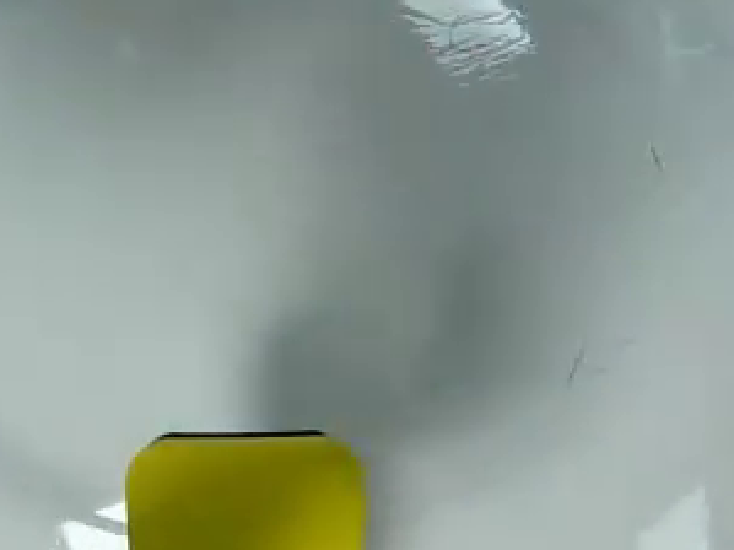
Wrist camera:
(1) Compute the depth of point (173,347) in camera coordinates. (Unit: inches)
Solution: 7.4 in, roughly.
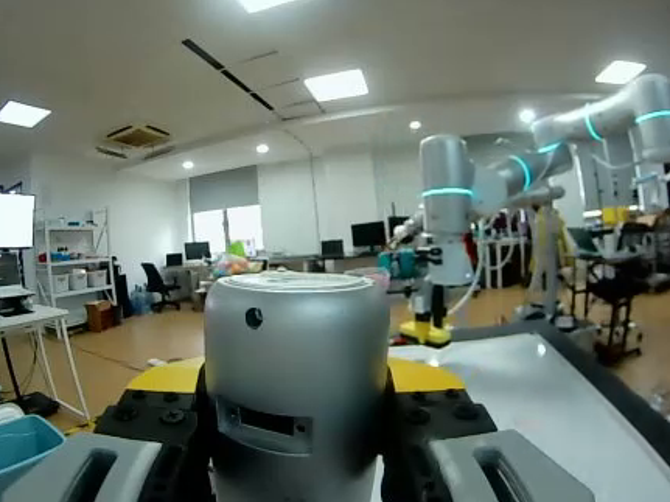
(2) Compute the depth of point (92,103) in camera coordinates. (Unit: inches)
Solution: 94.6 in, roughly.
